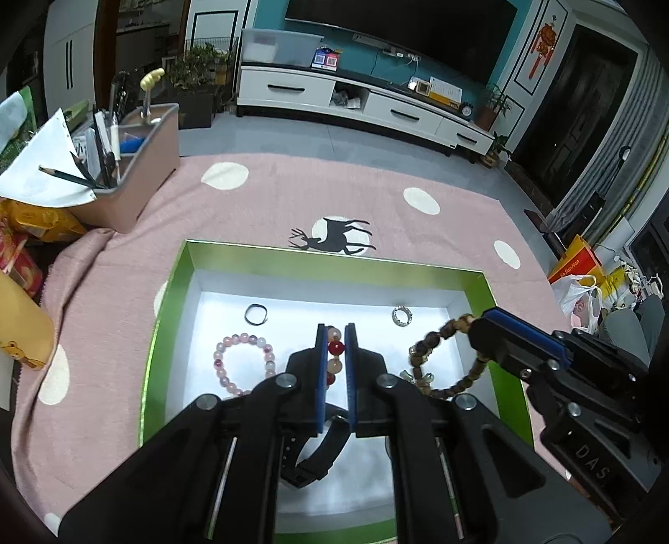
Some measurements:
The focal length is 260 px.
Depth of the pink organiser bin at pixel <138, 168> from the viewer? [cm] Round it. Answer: 22
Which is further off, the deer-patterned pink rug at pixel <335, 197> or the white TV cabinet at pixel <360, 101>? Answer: white TV cabinet
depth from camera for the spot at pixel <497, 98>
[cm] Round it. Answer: 156
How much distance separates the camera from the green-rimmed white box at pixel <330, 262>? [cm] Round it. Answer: 20
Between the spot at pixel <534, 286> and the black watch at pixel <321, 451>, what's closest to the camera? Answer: black watch at pixel <321, 451>
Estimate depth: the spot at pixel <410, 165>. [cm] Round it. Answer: 152
